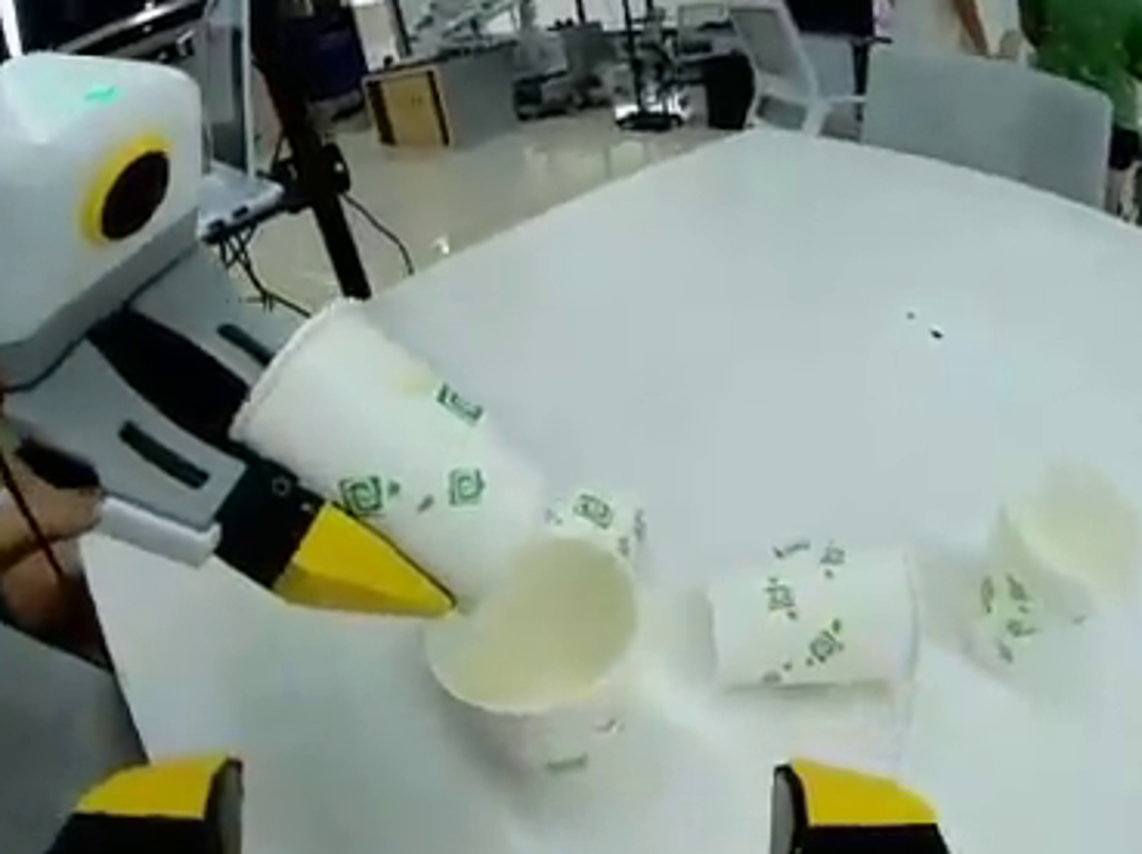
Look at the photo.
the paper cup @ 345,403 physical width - 4.5 centimetres
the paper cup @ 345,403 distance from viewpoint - 16.9 centimetres
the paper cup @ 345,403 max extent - 8.4 centimetres
